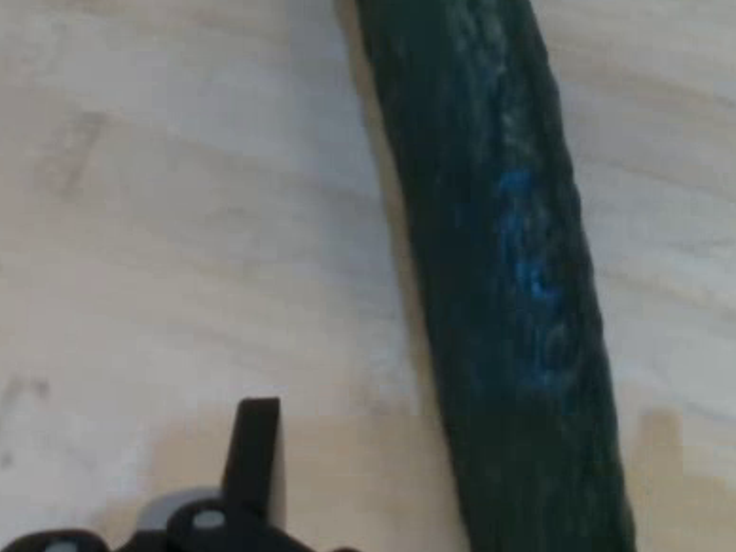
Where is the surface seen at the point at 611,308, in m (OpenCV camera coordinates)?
(0.061, 0.008, 0.290)

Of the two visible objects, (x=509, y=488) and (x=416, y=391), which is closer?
(x=509, y=488)

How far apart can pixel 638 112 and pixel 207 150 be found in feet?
0.37

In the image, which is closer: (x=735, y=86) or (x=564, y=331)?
(x=564, y=331)

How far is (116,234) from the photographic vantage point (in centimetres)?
30.3

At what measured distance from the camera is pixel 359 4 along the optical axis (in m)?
0.29

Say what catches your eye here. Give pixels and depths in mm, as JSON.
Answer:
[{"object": "cucumber", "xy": [494, 234], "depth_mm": 256}]

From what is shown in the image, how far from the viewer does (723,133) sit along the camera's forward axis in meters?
0.30

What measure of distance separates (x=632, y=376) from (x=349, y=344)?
2.76 inches

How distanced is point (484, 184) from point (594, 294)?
36 mm

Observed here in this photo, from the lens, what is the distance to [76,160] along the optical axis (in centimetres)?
30.8

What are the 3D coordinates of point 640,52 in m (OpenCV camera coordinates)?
(0.071, -0.059, 0.302)

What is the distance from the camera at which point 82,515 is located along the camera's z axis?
29.0 cm

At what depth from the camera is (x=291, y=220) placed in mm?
301

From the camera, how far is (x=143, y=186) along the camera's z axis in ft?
1.00

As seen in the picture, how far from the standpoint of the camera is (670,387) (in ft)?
0.94

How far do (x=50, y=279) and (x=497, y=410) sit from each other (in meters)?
0.13

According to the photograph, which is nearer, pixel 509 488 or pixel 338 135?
pixel 509 488
